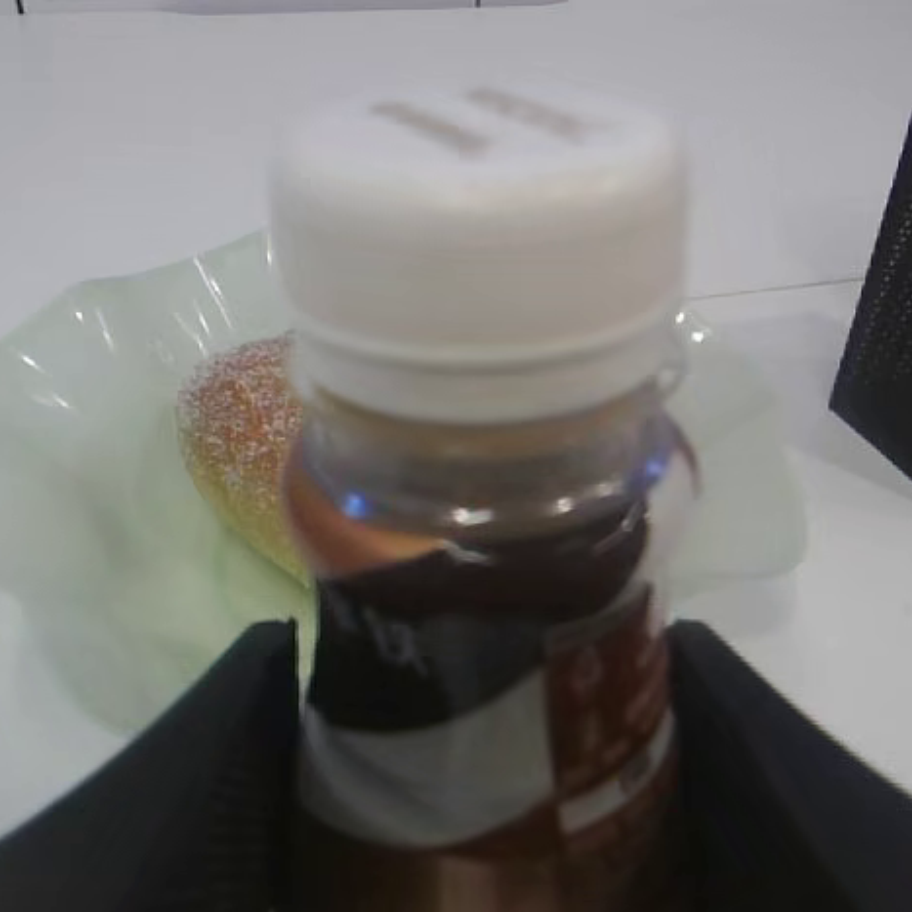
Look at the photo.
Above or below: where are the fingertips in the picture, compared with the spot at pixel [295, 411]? below
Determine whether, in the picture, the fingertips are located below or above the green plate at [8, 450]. below
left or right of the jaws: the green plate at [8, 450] left
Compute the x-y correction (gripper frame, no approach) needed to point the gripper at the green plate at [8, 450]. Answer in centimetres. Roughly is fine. 12 left, 2 down
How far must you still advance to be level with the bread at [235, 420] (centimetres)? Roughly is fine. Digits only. 12
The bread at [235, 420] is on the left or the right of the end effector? left
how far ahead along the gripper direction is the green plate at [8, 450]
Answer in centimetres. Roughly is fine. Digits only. 13
